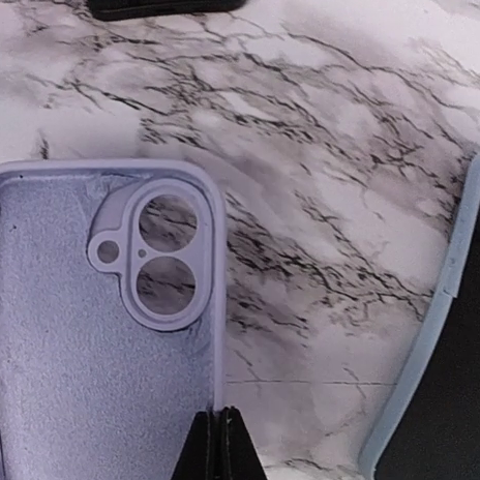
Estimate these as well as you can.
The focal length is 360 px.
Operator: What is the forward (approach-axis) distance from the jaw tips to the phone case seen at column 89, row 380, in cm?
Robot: 1.3 cm ahead.
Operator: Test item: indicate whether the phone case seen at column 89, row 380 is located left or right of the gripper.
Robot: Should be left.
